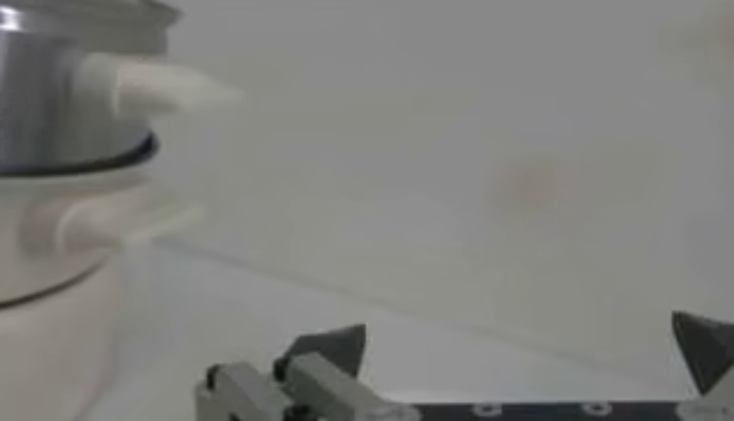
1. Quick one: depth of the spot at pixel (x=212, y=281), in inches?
About 26.1 in
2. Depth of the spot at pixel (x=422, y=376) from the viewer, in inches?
About 22.4 in
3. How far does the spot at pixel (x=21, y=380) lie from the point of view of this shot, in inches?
About 13.6 in
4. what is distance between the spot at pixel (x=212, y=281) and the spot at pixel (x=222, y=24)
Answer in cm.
About 23.2 cm
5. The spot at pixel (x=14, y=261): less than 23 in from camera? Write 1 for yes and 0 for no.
1
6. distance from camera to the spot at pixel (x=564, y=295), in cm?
About 67.6 cm
